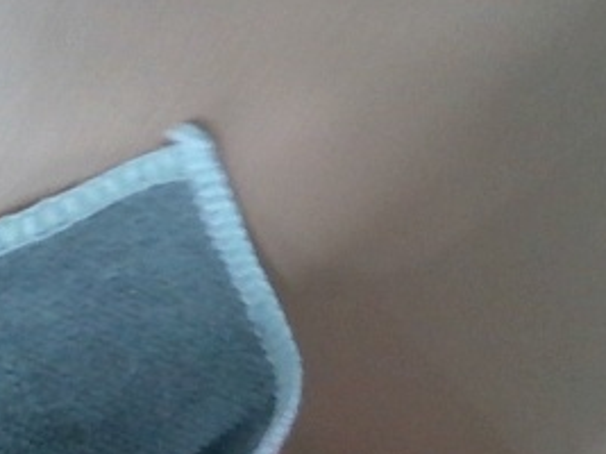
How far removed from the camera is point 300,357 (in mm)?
177

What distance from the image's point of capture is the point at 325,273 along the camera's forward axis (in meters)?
0.174

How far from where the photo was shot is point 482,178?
6.79 inches

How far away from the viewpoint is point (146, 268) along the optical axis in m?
0.166

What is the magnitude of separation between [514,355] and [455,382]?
0.043 ft

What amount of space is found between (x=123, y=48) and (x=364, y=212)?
0.177 ft

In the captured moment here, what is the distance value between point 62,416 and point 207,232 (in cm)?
4.5

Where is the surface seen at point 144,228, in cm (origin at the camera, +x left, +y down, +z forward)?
(3.0, 0.0, 16.6)

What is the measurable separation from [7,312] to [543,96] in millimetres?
108

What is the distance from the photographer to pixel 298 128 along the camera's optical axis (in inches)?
6.52

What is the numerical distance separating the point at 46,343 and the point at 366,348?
0.064m

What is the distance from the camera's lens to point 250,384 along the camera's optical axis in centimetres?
17.1

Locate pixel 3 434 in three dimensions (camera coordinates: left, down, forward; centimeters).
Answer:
(5.7, 4.0, 16.1)

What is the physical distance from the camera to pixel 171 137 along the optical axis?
0.535ft

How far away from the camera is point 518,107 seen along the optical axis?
0.170 m

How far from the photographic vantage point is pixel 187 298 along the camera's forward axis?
0.168 m

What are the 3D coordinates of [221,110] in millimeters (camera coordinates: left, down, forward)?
(15, -21, 163)

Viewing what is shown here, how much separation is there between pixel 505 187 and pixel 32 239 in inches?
3.57
